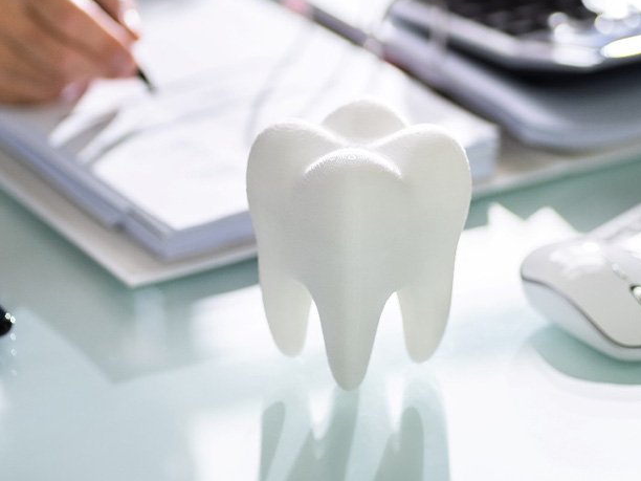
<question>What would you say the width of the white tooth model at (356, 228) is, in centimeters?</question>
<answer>I'd put it at 7.7 cm.</answer>
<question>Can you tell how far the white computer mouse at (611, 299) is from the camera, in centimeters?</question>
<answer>Somewhere near 68.3 cm.</answer>
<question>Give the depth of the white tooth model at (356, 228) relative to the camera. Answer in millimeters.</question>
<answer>That's 643 mm.</answer>
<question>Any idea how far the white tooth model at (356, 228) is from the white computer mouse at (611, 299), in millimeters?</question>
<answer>About 111 mm, straight-line.</answer>
